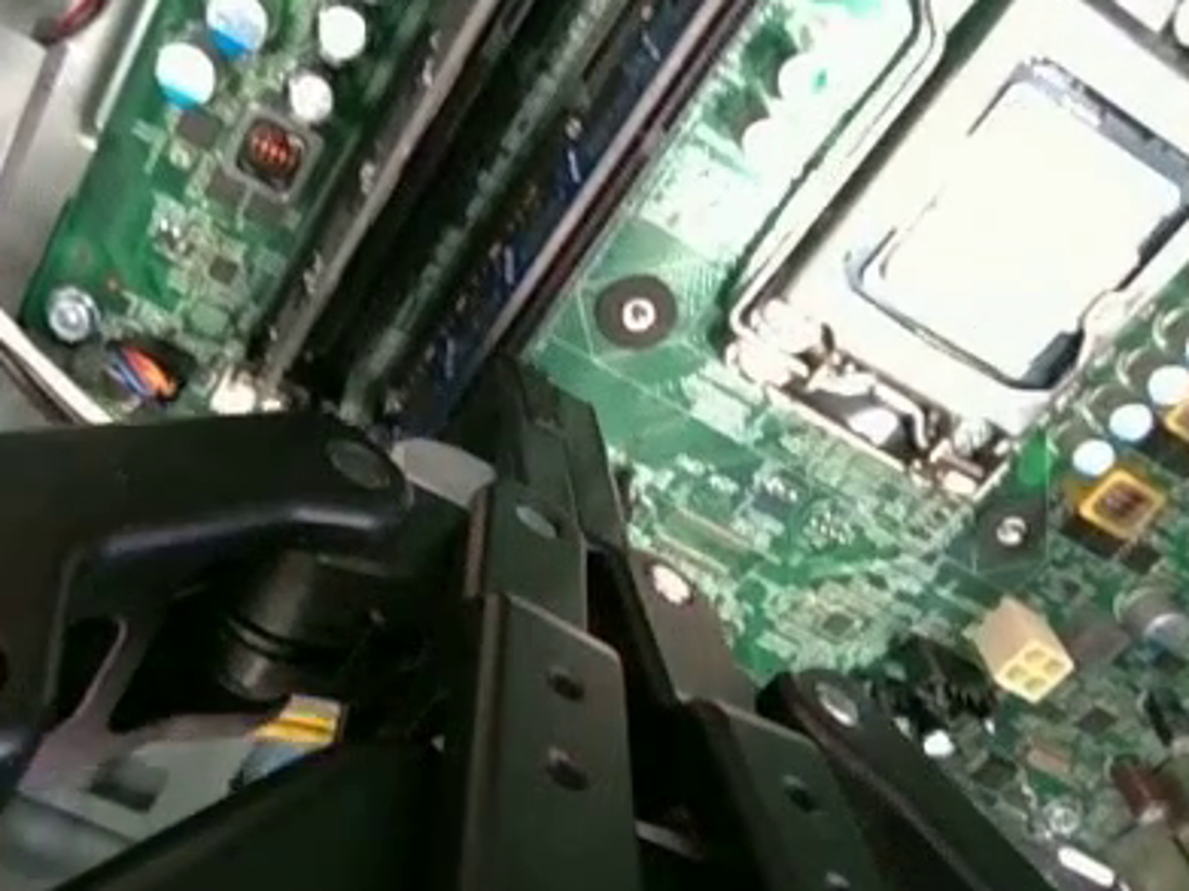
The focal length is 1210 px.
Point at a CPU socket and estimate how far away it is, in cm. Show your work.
Location: (1041, 159)
Endpoints: (869, 449), (1131, 14)
Apparent size = √((1131 - 869)² + (449 - 14)²) = 508 px
Physical size ≈ 6.9 cm
Depth = focal length × physical size / apparent size = 1210 × 6.9 / 508 = 16.4 cm
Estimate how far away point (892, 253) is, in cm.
17.0
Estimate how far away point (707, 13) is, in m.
0.148
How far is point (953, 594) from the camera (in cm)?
20.8
